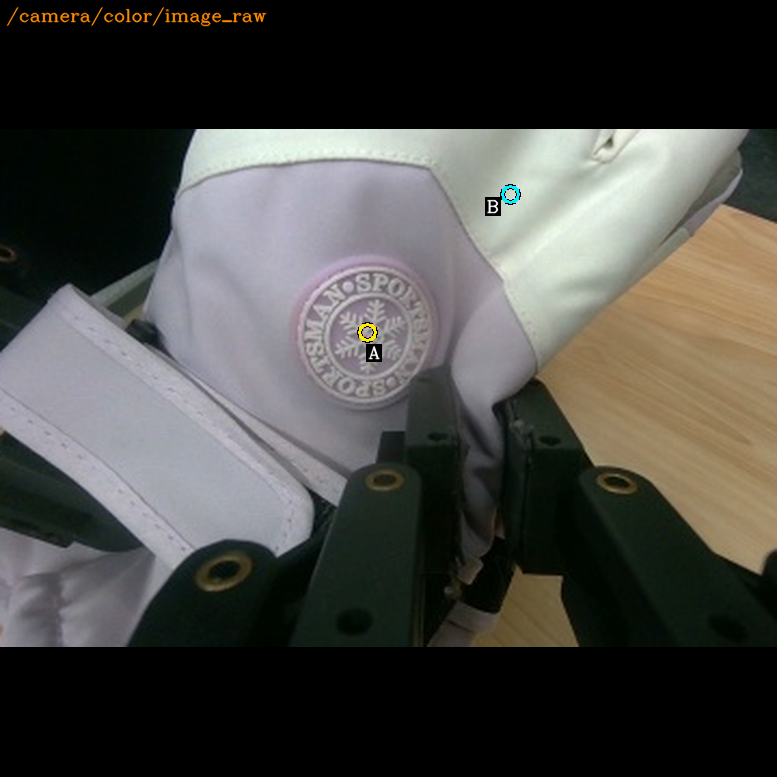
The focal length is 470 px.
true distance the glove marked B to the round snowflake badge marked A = 0.039 metres.
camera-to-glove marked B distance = 0.091 metres.
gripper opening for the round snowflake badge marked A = 0.028 metres.
